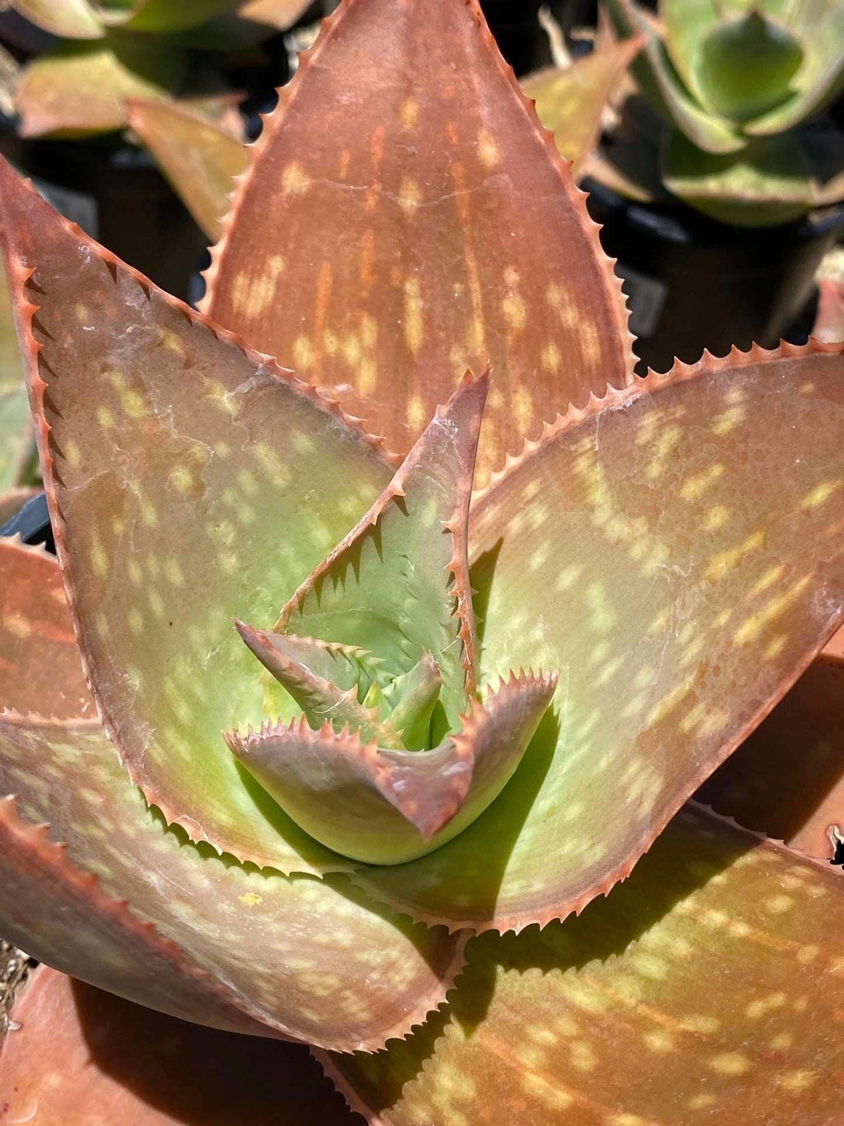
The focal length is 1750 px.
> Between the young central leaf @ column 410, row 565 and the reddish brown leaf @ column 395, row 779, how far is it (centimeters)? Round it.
6
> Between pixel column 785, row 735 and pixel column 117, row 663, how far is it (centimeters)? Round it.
14
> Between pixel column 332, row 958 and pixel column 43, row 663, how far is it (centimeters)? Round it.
10
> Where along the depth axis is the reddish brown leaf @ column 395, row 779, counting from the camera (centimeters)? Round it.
27
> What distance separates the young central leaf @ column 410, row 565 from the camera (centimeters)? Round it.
32
